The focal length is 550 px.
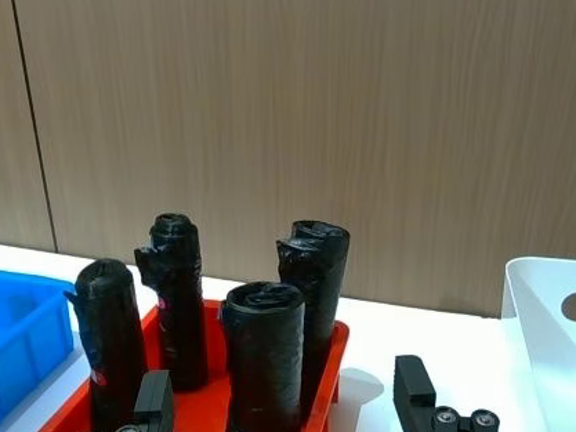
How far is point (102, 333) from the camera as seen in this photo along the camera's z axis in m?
0.351

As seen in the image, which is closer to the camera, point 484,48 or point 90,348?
point 90,348

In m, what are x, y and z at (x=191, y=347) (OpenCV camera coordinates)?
(-0.085, 0.115, 0.476)

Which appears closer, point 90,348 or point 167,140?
point 90,348

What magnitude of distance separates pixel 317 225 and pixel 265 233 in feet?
0.748

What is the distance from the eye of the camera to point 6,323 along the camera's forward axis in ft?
1.852

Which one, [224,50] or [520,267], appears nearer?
[520,267]

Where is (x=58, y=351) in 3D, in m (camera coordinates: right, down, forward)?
(-0.223, 0.132, 0.523)

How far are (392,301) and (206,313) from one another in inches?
9.53

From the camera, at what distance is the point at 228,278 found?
27.36 inches

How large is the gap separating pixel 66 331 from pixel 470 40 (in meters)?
0.486

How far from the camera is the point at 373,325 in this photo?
1.978 ft

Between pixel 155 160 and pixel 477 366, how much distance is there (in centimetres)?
42.7

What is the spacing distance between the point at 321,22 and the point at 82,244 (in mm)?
439

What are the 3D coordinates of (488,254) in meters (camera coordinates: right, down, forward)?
(0.215, 0.041, 0.591)

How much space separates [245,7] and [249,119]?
11.9 centimetres

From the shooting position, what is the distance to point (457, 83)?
0.536 m

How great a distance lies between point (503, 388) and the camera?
1.645 feet

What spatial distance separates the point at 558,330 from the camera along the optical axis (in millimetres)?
504

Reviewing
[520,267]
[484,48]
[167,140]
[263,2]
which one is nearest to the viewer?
[520,267]

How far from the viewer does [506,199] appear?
22.20 inches

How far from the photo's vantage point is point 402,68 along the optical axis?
0.545 meters

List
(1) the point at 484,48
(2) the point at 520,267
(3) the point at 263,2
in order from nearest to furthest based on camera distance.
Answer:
(2) the point at 520,267, (1) the point at 484,48, (3) the point at 263,2
